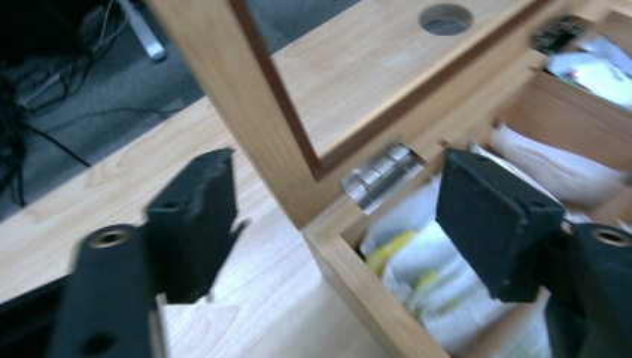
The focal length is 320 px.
How long is the metal hinge seen at (371,182) please? Answer: Approximately 1.5 inches.
How far does the metal hinge seen at (371,182) lie from the point of view of this shot? Answer: 6.0 inches from the camera.
How wide does the metal hinge seen at (371,182) measure? Answer: My estimate is 0.7 inches.
